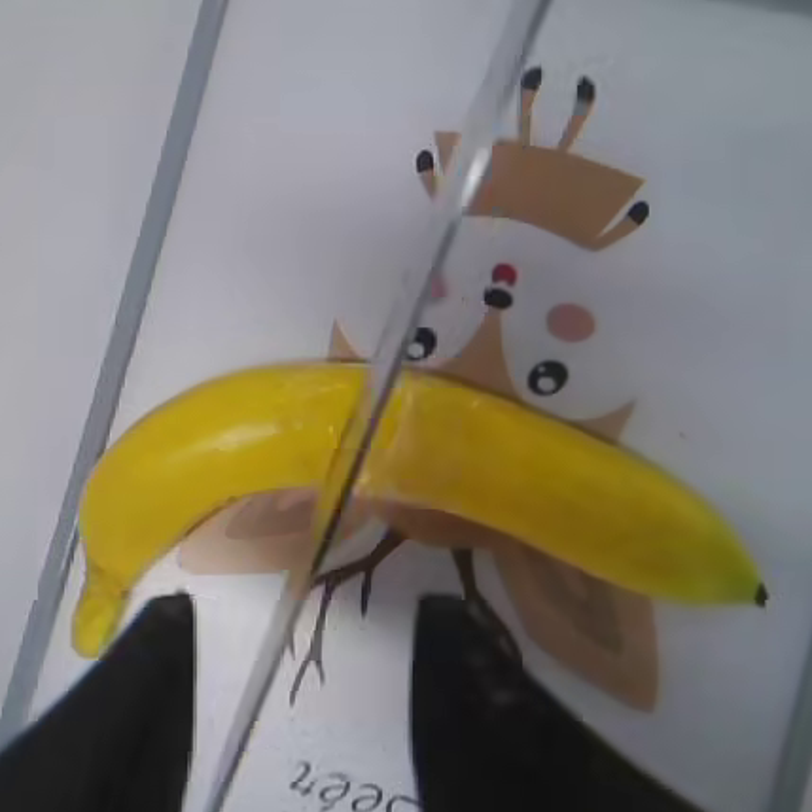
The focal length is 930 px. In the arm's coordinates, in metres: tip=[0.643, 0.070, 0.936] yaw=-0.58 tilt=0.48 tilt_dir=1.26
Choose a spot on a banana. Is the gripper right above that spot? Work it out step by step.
Banana: pixel (508, 458)
Spot straight below the gripper: (364, 585)
Gap right in the picture ≈ 0.038 m
Gap up in the picture ≈ 0.035 m
Picture right, in the arm's axes = (cos(yaw), sin(yaw)) = (cos(-0.58), sin(-0.58)) = (0.836, -0.548)
Picture up, in the arm's axes = (-sin(yaw), cos(yaw)) = (0.548, 0.836)
Move = gap right * picture right + gap up * picture up = 0.038 * (0.836, -0.548) + 0.035 * (0.548, 0.836) = (0.051, 0.008) m
New position = tip + move = (0.643, 0.070) + (0.051, 0.008) = (0.694, 0.078) m
Distance to move = sqrt(0.051^2 + 0.008^2) = 0.052 m
Lined up (within 0.02 m)? 0.052 >= 0.02, so no
